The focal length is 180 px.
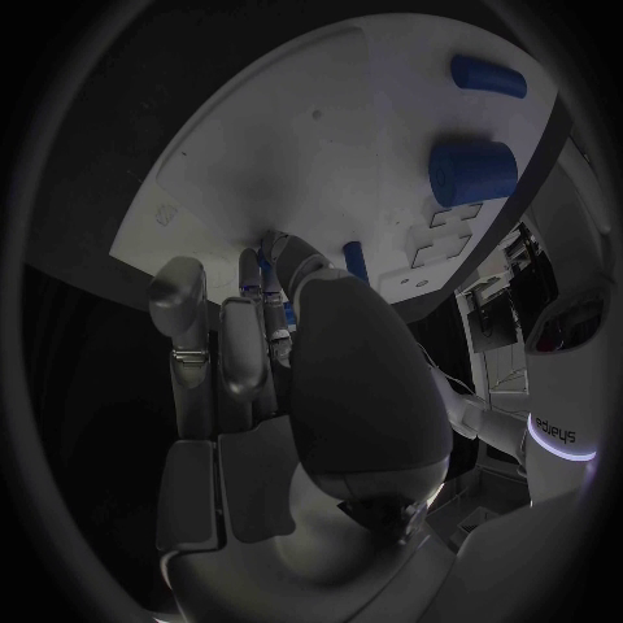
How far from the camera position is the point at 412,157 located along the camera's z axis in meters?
0.084

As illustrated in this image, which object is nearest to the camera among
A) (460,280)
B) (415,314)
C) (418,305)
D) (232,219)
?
(232,219)

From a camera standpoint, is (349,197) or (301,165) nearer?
(301,165)

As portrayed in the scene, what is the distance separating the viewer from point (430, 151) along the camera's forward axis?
78mm

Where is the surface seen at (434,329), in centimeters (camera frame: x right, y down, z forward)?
(103.8, 12.0, 121.1)

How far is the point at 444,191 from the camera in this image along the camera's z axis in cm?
7.8

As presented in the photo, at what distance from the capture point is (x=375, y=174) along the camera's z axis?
8.3cm

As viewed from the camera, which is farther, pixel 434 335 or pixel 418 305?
pixel 434 335

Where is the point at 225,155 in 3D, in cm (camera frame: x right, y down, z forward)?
(-3.7, -5.6, 6.1)

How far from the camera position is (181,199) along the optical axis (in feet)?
0.237

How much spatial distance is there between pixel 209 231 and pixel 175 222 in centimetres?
2.7

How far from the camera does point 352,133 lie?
0.204 ft

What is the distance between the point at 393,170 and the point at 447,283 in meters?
0.332

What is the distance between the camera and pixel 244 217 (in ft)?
0.318

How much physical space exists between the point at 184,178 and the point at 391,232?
16.7 cm

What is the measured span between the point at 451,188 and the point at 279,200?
0.100 meters

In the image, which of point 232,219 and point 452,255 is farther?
point 452,255

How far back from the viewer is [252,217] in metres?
0.098

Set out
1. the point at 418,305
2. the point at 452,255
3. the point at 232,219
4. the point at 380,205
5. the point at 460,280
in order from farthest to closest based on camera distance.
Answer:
the point at 418,305
the point at 460,280
the point at 452,255
the point at 380,205
the point at 232,219

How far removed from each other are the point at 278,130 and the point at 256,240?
7.1 cm

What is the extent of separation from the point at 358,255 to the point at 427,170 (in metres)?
0.075

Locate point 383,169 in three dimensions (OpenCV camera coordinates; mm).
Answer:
(50, -74, 94)

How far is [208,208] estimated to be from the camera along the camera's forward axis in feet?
0.274
